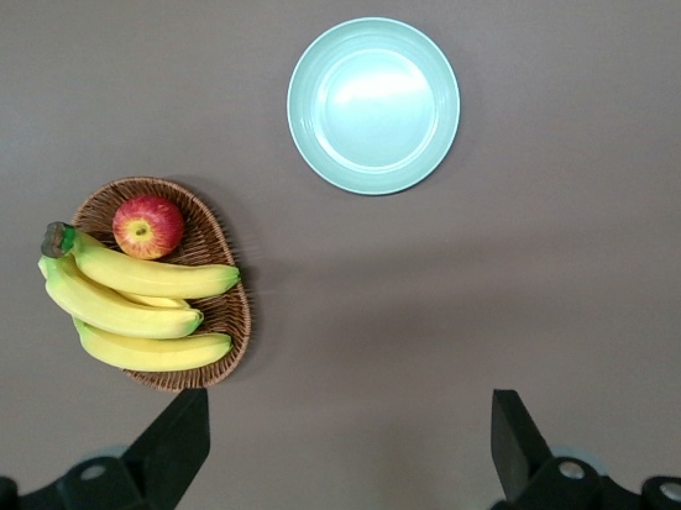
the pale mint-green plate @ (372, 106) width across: 19.7 cm
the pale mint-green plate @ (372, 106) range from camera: 56.0 cm
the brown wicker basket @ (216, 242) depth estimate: 57.8 cm
